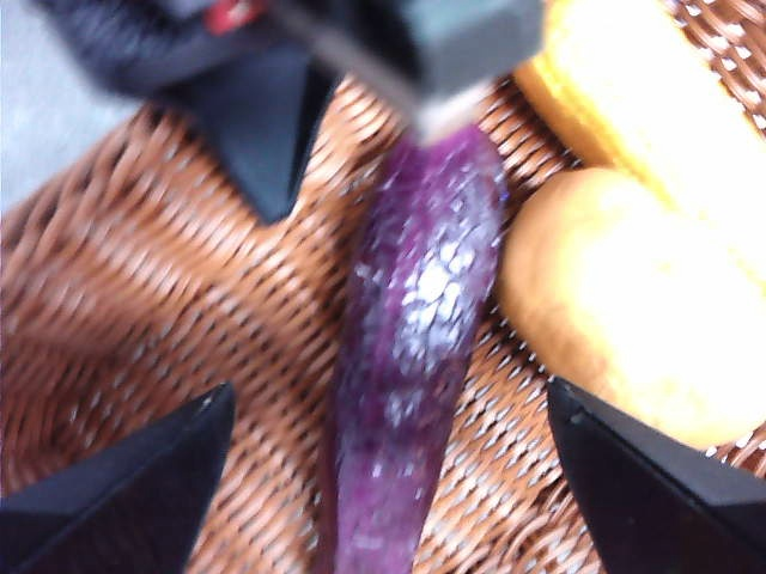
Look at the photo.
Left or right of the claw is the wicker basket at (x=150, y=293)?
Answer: left
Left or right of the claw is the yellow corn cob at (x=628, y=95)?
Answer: right
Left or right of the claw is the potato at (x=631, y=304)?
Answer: right
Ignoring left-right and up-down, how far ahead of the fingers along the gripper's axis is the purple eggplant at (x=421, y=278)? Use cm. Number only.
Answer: 0.7
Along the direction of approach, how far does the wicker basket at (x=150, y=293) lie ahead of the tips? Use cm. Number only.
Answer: 3.4
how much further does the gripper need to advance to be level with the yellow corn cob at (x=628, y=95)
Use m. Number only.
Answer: 0.043
